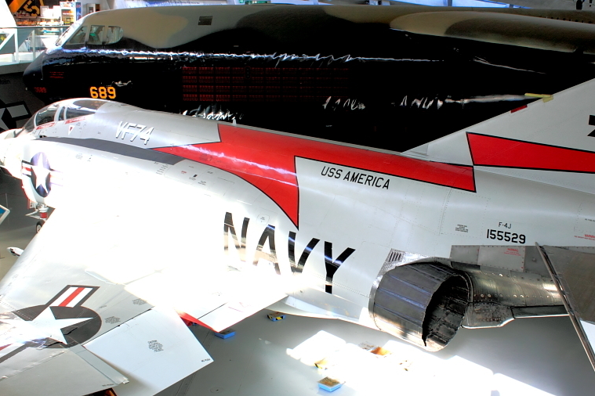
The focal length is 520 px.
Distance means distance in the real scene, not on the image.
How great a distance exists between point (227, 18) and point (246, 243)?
411 centimetres

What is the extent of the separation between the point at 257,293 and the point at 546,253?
250 centimetres

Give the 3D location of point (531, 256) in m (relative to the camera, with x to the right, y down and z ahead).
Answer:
(1.68, 0.42, 3.58)

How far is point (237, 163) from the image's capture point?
5256 mm

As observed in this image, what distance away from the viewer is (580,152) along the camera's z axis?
3.59 metres

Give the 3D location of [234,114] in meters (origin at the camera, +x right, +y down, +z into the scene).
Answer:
(-0.89, -1.19, 7.53)

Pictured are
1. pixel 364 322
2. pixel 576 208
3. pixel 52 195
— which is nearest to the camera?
pixel 576 208

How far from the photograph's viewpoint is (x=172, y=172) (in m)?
5.50

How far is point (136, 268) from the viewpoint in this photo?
17.0 ft

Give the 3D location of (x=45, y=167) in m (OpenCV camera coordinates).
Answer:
(-3.03, -0.36, 6.49)

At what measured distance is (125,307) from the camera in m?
4.48

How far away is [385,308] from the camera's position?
391 cm

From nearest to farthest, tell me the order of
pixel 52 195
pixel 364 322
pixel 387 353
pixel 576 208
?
1. pixel 576 208
2. pixel 364 322
3. pixel 387 353
4. pixel 52 195

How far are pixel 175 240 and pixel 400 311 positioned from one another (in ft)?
8.31

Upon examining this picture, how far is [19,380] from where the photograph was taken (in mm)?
3548

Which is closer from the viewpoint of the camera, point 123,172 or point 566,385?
point 566,385

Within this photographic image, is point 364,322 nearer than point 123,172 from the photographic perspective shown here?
Yes

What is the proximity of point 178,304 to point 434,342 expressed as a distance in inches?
90.1

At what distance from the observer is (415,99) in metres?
6.48

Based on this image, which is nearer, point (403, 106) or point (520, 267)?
point (520, 267)

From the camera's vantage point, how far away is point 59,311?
445cm

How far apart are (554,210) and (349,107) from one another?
3745mm

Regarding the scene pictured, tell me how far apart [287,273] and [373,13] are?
13.6 ft
